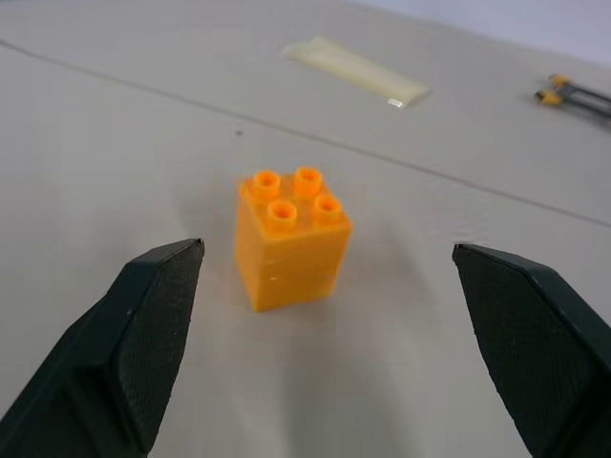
Relative to the camera, the orange cube at (291, 239) sits at a depth of 117 millimetres.
The point at (474, 195) sits 208 millimetres from the camera.
The point at (390, 286) and the orange cube at (291, 239) are 52 millimetres apart.
Judging by eye, the point at (266, 361) is 118 millimetres from the camera.
The point at (373, 396) has a depth from the camera of 116 millimetres.
The depth of the point at (328, 322) exceeds that of the point at (415, 436) by 25 millimetres.
Between the point at (328, 322) and the point at (292, 234), the distance is 38 millimetres.
